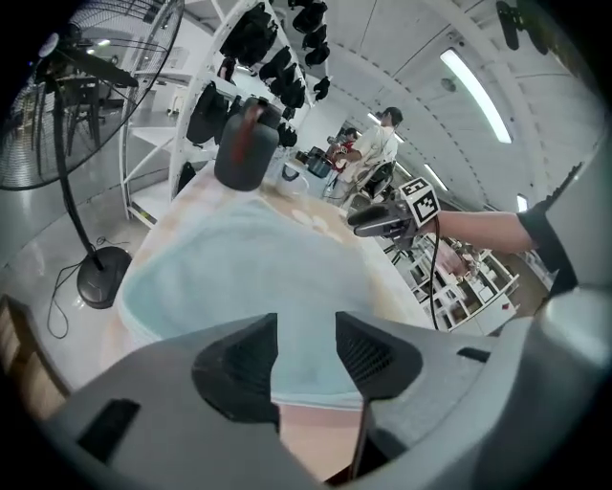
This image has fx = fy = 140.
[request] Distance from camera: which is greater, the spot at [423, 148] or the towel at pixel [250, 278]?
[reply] the spot at [423, 148]
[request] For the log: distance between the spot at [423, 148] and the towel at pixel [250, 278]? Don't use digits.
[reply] five hundred twenty centimetres
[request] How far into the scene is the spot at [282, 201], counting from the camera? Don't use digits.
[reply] forty-two centimetres
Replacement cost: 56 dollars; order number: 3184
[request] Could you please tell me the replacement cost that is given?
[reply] The replacement cost is 56 dollars.
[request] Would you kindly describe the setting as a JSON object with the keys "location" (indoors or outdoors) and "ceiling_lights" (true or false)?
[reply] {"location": "indoors", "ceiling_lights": true}
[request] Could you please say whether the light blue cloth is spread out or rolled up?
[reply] Spread out flat
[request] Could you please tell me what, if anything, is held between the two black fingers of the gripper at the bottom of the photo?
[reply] Nothing appears to be held between the gripper's black fingers.
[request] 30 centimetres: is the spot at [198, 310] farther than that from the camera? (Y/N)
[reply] N
